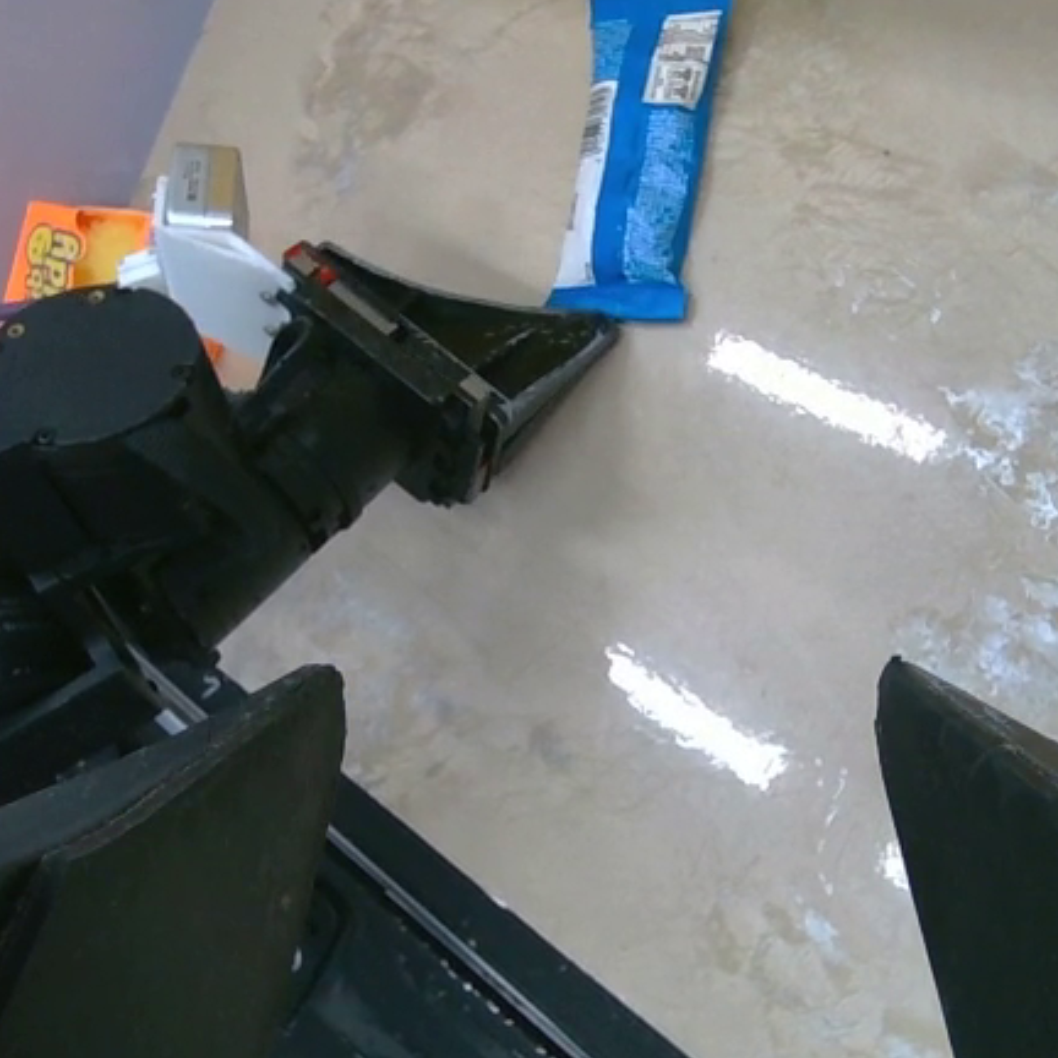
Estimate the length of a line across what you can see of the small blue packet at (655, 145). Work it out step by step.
Real size ~ 5.1 cm
Edge pixels: (584, 136), (703, 152)
Size in the image = sqrt((703 - 584)**2 + (152 - 136)**2) = 120 px
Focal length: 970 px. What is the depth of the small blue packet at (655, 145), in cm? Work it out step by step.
Depth = focal length * real size / size in the image = 970 * 5.1 / 120 = 41.2 cm
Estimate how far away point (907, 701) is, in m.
0.13
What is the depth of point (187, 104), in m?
0.55
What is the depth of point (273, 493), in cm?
31.0
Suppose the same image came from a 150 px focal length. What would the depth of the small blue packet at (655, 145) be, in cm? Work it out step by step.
Depth = focal length * real size / size in the image = 150 * 5.1 / 120 = 6.4 cm
